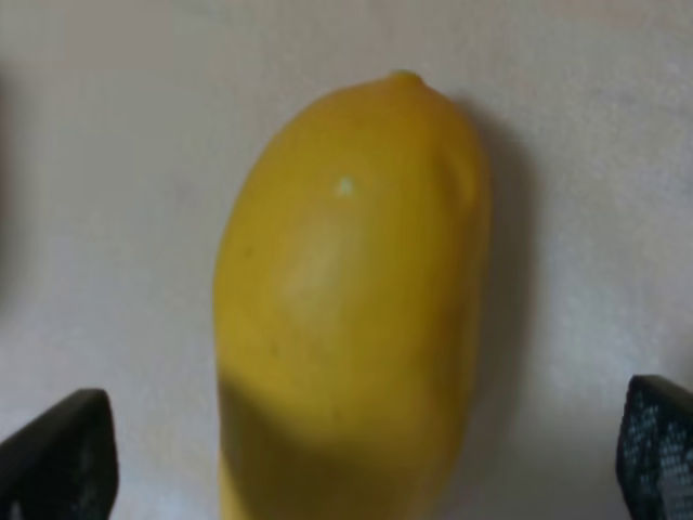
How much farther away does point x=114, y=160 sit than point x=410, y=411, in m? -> approx. 0.055 m
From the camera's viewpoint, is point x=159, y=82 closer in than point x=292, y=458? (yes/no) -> no
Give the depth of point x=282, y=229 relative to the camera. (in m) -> approx. 0.130 m
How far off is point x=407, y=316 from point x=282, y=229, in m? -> approx. 0.030 m
